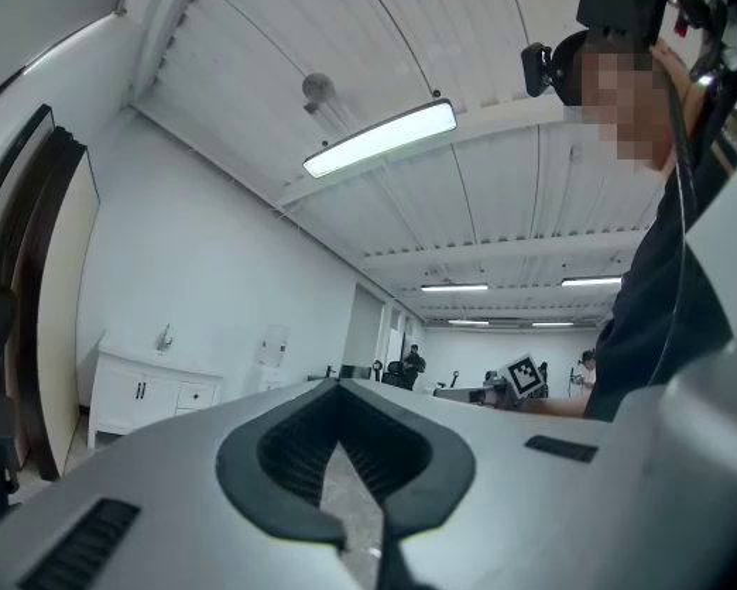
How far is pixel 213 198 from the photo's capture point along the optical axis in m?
1.824

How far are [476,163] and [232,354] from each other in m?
3.194

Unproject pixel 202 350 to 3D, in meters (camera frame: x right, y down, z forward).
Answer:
(-1.677, 0.614, 1.771)

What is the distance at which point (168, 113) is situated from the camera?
1.083 metres

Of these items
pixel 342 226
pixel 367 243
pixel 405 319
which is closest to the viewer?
pixel 342 226

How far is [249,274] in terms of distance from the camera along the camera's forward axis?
226.2 centimetres

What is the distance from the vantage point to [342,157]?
142.0cm

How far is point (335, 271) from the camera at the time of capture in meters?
3.682

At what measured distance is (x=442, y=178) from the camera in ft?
6.391

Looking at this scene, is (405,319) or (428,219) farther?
(405,319)

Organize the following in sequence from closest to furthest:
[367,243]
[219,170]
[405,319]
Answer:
[219,170] → [367,243] → [405,319]

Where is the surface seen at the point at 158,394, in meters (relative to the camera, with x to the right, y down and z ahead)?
(-1.518, 0.797, 1.067)

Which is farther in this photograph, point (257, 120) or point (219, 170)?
point (219, 170)

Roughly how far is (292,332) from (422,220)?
2.326 metres

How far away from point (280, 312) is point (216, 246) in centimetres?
117.1

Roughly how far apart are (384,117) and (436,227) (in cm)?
166.4

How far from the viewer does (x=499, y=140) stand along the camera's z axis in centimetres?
141.5

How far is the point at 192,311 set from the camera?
169.5 centimetres

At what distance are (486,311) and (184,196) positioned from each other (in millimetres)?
6325

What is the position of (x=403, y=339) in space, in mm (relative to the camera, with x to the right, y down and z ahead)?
(943, 1205, 5762)

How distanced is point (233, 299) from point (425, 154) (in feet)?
8.181

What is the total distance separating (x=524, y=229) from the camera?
2.442 m

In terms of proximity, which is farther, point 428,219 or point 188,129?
point 428,219
